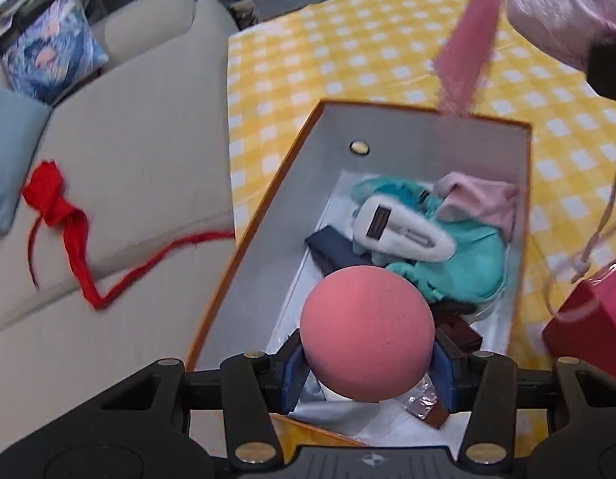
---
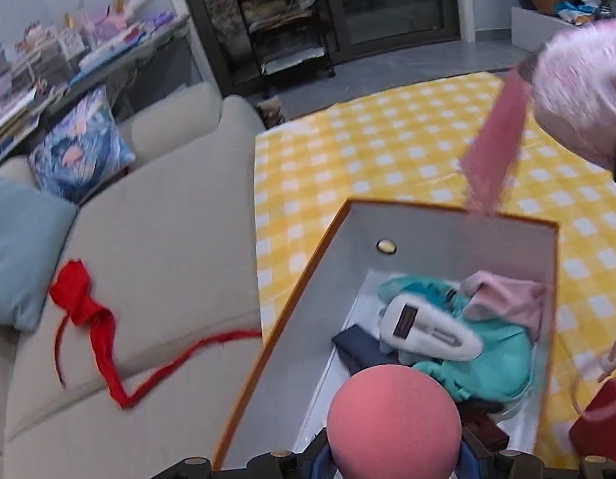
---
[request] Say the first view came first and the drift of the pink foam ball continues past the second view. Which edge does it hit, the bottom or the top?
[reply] the bottom
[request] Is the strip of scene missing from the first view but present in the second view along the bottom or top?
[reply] top
